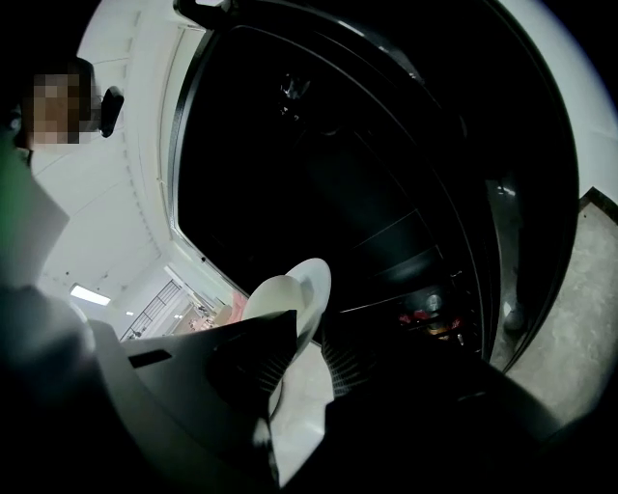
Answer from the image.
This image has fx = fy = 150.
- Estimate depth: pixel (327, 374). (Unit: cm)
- 75.5cm.
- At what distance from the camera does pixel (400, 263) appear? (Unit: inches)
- 16.2in.
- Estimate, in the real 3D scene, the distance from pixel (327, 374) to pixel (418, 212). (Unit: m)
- 1.057m.
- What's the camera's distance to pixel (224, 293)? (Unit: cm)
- 262.8cm.
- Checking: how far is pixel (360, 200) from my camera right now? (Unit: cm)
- 35.3cm.
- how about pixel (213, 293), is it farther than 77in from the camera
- Yep.
